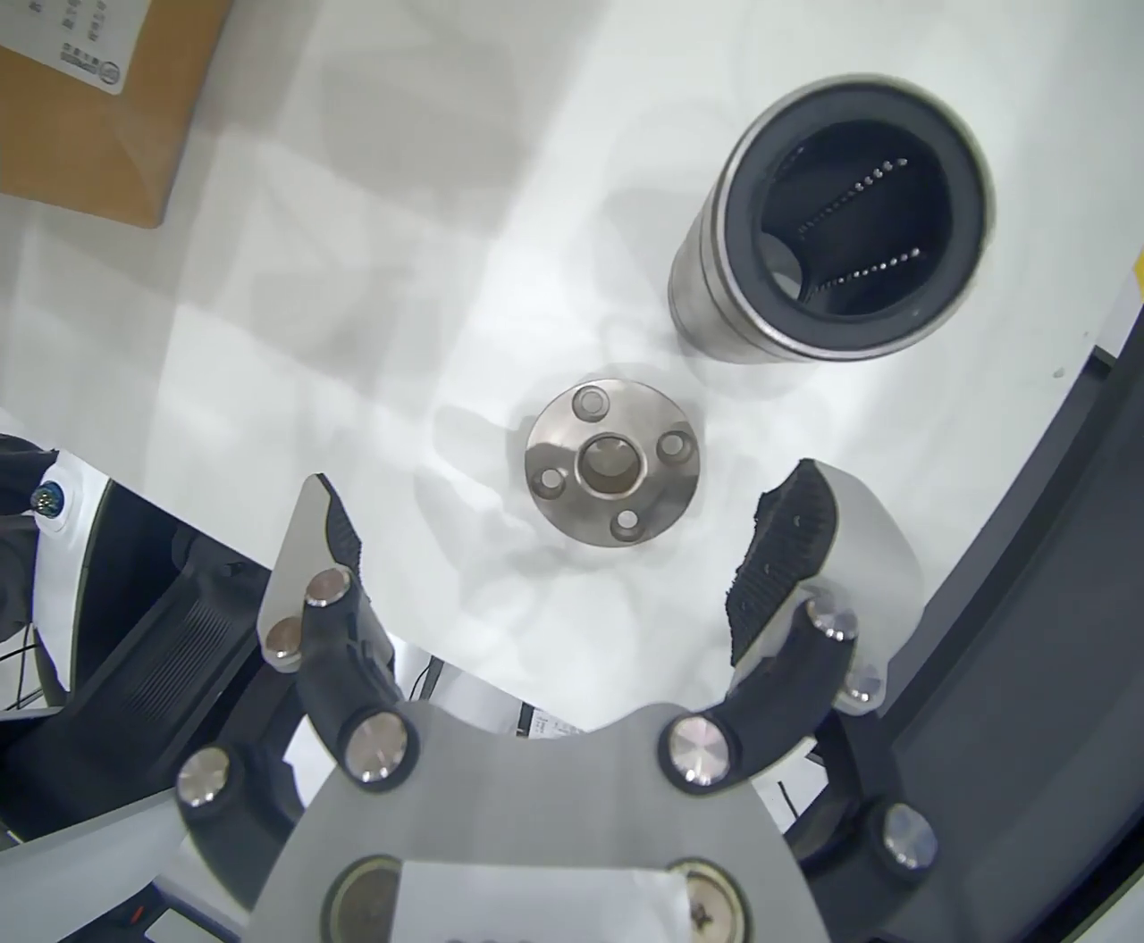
> Set the gripper width for the round metal disc: how wide is it?
roughly 62 mm
> The round metal disc — depth?
roughly 154 mm
> What depth does the camera see the short metal sleeve at?
roughly 111 mm
